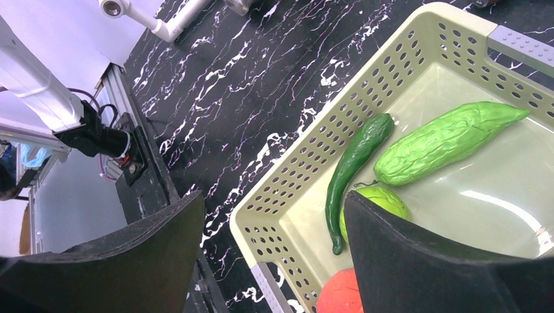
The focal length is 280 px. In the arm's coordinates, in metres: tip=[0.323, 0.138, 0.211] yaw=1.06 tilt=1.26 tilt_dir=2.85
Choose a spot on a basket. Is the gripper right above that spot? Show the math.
Basket: pixel (432, 72)
Spot straight below the gripper: (375, 223)
Error right in the picture ≈ 0.082 m
Error up in the picture ≈ 0.156 m
Picture right, in the arm's axes = (cos(yaw), sin(yaw)) = (cos(1.06), sin(1.06)) = (0.489, 0.872)
Picture up, in the arm's axes = (-sin(yaw), cos(yaw)) = (-0.872, 0.489)
Move = error right · picture right + error up · picture up = 0.082 · (0.489, 0.872) + 0.156 · (-0.872, 0.489) = (-0.096, 0.148) m
Goal = tip + move = (0.323, 0.138) + (-0.096, 0.148) = (0.227, 0.286) m
Length of the move = √((-0.096)² + 0.148²) = 0.176 m
Lined up (within 0.02 m)? 0.176 ≥ 0.02, so no
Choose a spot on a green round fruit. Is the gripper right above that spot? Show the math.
Green round fruit: pixel (379, 195)
Spot straight below the gripper: (375, 223)
Error right in the picture ≈ 0.021 m
Error up in the picture ≈ 0.019 m
Picture right, in the arm's axes = (cos(yaw), sin(yaw)) = (cos(1.06), sin(1.06)) = (0.489, 0.872)
Picture up, in the arm's axes = (-sin(yaw), cos(yaw)) = (-0.872, 0.489)
Move = error right · picture right + error up · picture up = 0.021 · (0.489, 0.872) + 0.019 · (-0.872, 0.489) = (-0.006, 0.028) m
Goal = tip + move = (0.323, 0.138) + (-0.006, 0.028) = (0.317, 0.166) m
Length of the move = √((-0.006)² + 0.028²) = 0.029 m
Lined up (within 0.02 m)? 0.029 ≥ 0.02, so no
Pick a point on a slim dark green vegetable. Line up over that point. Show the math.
Slim dark green vegetable: pixel (375, 130)
Spot straight below the gripper: (375, 223)
Error right in the picture ≈ 0.020 m
Error up in the picture ≈ 0.093 m
Picture right, in the arm's axes = (cos(yaw), sin(yaw)) = (cos(1.06), sin(1.06)) = (0.489, 0.872)
Picture up, in the arm's axes = (-sin(yaw), cos(yaw)) = (-0.872, 0.489)
Move = error right · picture right + error up · picture up = 0.020 · (0.489, 0.872) + 0.093 · (-0.872, 0.489) = (-0.071, 0.063) m
Goal = tip + move = (0.323, 0.138) + (-0.071, 0.063) = (0.252, 0.201) m
Length of the move = √((-0.071)² + 0.063²) = 0.095 m
Lined up to begin with (within 0.02 m)? 0.095 ≥ 0.02, so no
